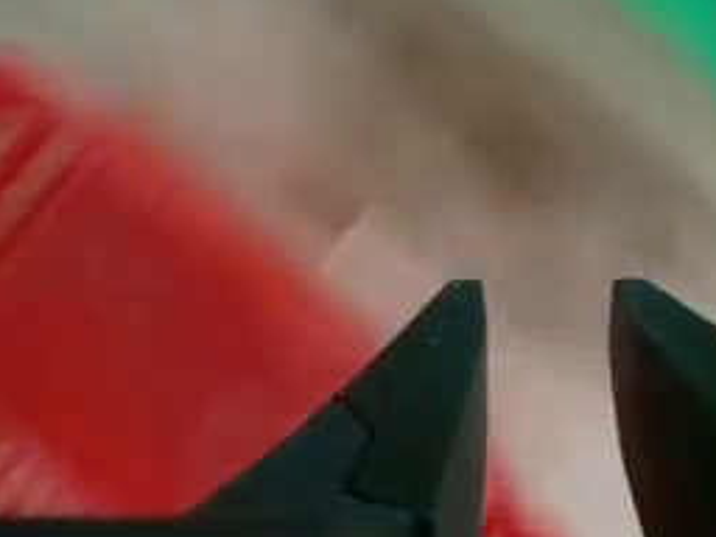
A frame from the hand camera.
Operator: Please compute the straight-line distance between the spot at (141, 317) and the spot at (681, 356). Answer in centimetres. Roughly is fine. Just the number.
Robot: 18
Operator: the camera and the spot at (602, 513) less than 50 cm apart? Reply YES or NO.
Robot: YES
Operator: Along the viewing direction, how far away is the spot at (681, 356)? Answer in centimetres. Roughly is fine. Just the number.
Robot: 8
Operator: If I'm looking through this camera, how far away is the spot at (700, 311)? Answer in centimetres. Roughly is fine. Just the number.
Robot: 22
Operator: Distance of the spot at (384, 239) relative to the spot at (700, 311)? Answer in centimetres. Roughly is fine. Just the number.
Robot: 8
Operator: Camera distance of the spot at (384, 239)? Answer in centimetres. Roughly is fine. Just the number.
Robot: 23
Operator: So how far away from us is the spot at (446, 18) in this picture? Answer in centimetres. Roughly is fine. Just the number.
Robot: 22
